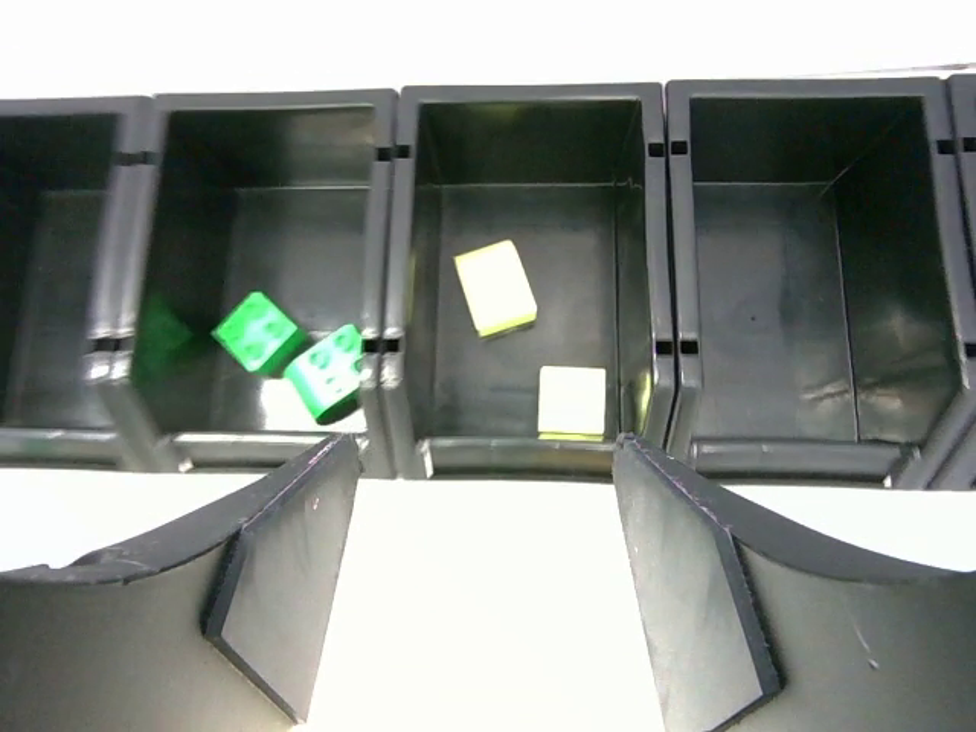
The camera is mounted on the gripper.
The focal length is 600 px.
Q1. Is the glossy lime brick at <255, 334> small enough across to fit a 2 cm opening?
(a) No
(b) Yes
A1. a

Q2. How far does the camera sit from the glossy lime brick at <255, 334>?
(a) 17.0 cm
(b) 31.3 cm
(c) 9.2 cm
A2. b

